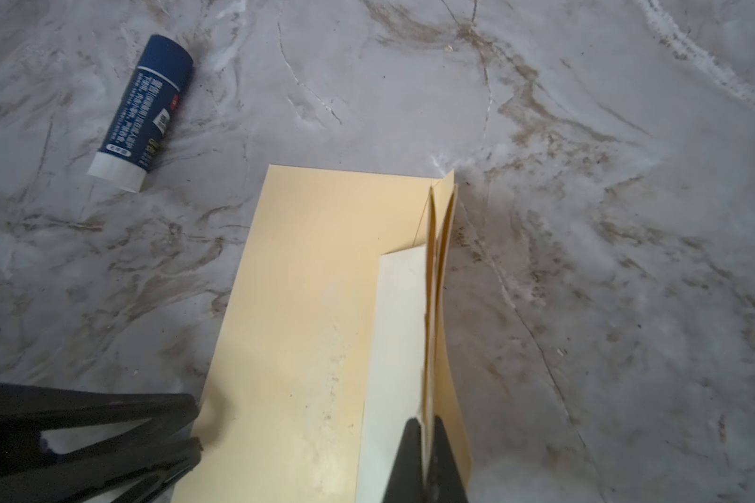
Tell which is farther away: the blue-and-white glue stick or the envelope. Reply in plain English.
That's the blue-and-white glue stick.
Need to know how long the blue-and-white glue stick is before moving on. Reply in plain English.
Around 0.098 m long.
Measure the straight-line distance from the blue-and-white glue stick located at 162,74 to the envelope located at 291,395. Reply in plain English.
Roughly 0.214 m in a straight line.
